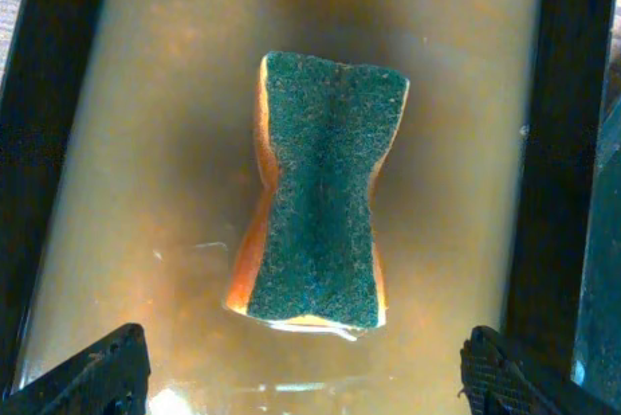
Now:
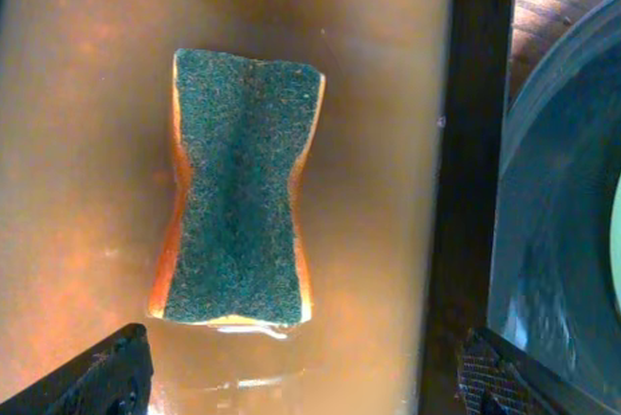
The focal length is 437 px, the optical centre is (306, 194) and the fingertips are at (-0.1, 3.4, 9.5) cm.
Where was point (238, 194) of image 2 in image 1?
[319, 195]
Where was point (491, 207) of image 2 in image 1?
[584, 213]
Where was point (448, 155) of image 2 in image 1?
[531, 164]
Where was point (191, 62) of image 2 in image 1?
[281, 64]
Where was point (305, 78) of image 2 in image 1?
[391, 82]
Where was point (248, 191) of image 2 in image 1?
[329, 193]
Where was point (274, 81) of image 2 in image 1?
[359, 85]
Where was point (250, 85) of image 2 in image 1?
[335, 88]
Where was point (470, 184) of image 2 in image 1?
[557, 194]
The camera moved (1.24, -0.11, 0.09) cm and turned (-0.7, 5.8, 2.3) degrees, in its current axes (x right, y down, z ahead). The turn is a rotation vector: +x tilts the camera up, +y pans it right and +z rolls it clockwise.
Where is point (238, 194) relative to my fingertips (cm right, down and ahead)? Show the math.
Same point in image 1: (319, 195)
Lens distortion: small
With the camera's turn undone = (319, 195) rotated by (0.7, -5.8, -2.3) degrees = (275, 190)
Shift in x = 275 - 238 = 37 px
Pixels from centre = 275 - 306 = -31 px
Depth = (focal length · move right - pixels from centre · move ahead) / shift = (437 · 1.24 - (-31) · 0.09) / 37 = (541.88 - (-2.79)) / 37 = 544.67 / 37 = 14.7 cm
Right of the camera = (x - centre x) · depth / focal length = (238 - 306) · 14.7 / 437 = -2.3 cm
Down from the camera = (y - centre y) · depth / focal length = (194 - 194) · 14.7 / 437 = 0.0 cm
Offset = (right, down, depth) - fingertips = (-2.3, 0.0, 14.7) - (-0.1, 3.4, 9.5) = (-2.2, -3.4, 5.2) cm
Between the fingers? no
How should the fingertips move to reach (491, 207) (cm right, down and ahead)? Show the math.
Same point in image 1: (584, 213)
Lens distortion: small
With the camera's turn undone = (584, 213) rotated by (0.7, -5.8, -2.3) degrees = (526, 197)
Shift in x = 526 - 491 = 35 px
Pixels from centre = 526 - 306 = 220 px
Depth = (focal length · move right - pixels from centre · move ahead) / shift = (437 · 1.24 - 220 · 0.09) / 35 = (541.88 - 19.8) / 35 = 522.08 / 35 = 14.9 cm
Right of the camera = (x - centre x) · depth / focal length = (491 - 306) · 14.9 / 437 = 6.3 cm
Down from the camera = (y - centre y) · depth / focal length = (207 - 194) · 14.9 / 437 = 0.4 cm
Offset = (right, down, depth) - fingertips = (6.3, 0.4, 14.9) - (-0.1, 3.4, 9.5) = (6.4, -3.0, 5.4) cm
Between the fingers? no
